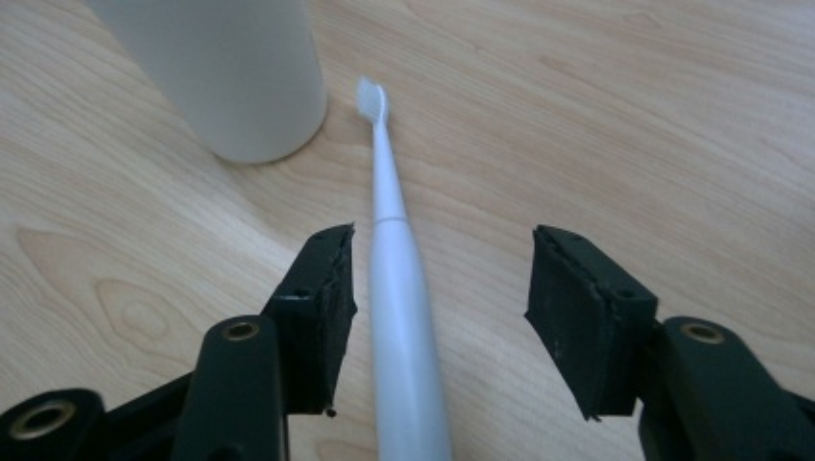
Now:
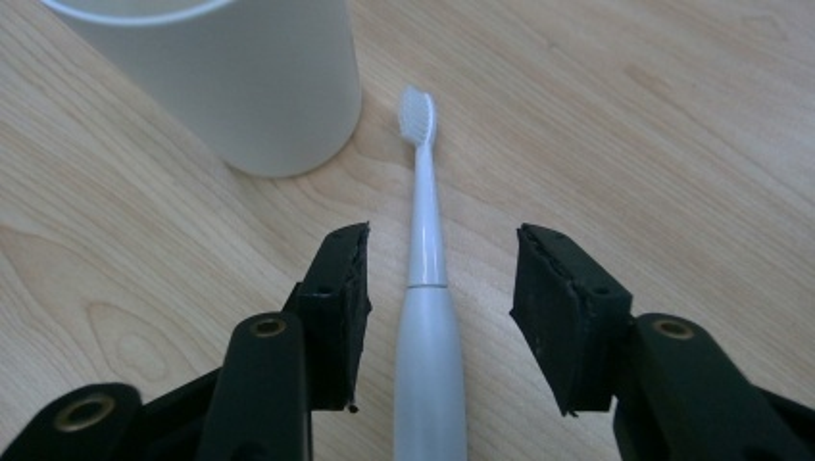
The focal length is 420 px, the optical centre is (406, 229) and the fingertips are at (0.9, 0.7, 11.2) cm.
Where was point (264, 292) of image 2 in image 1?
[254, 256]
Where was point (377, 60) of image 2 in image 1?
[339, 73]
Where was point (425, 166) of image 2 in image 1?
[381, 136]
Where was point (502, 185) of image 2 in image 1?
[448, 150]
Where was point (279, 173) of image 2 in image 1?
[261, 159]
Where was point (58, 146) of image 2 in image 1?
[73, 163]
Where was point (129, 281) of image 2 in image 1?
[134, 259]
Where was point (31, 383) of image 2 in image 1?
[43, 353]
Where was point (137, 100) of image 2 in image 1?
[141, 121]
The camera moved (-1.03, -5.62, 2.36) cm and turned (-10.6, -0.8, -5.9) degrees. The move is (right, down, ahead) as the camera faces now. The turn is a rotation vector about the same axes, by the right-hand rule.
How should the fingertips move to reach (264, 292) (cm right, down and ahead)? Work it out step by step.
In image 1: (254, 256)
Lens distortion: small
Corrected for the turn = (254, 256) rotated by (10.6, 0.8, 5.9) degrees = (261, 163)
Shift in y = 163 - 292 = -129 px
Pixels from centre = 163 - 229 = -66 px
Depth = (focal length * move down - pixels from centre * move ahead) / shift = (420 * (-5.62) - (-66) * 2.36) / (-129) = (-2360.4 - (-155.76)) / (-129) = -2204.64 / (-129) = 17.1 cm
Right of the camera = (x - centre x) * depth / focal length = (264 - 406) * 17.1 / 420 = -5.8 cm
Down from the camera = (y - centre y) * depth / focal length = (292 - 229) * 17.1 / 420 = 2.6 cm
Offset = (right, down, depth) - fingertips = (-5.8, 2.6, 17.1) - (0.9, 0.7, 11.2) = (-6.7, 1.9, 5.9) cm
Between the fingers? no
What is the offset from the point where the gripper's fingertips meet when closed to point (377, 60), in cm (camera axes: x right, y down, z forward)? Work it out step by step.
In image 1: (339, 73)
Lens distortion: small
Corrected for the turn = (339, 73) rotated by (10.6, 0.8, 5.9) degrees = (361, -29)
Shift in y = -29 - 60 = -89 px
Pixels from centre = -29 - 229 = -258 px
Depth = (focal length * move down - pixels from centre * move ahead) / shift = (420 * (-5.62) - (-258) * 2.36) / (-89) = (-2360.4 - (-608.88)) / (-89) = -1751.52 / (-89) = 19.7 cm
Right of the camera = (x - centre x) * depth / focal length = (377 - 406) * 19.7 / 420 = -1.4 cm
Down from the camera = (y - centre y) * depth / focal length = (60 - 229) * 19.7 / 420 = -7.9 cm
Offset = (right, down, depth) - fingertips = (-1.4, -7.9, 19.7) - (0.9, 0.7, 11.2) = (-2.3, -8.6, 8.5) cm
Between the fingers? no
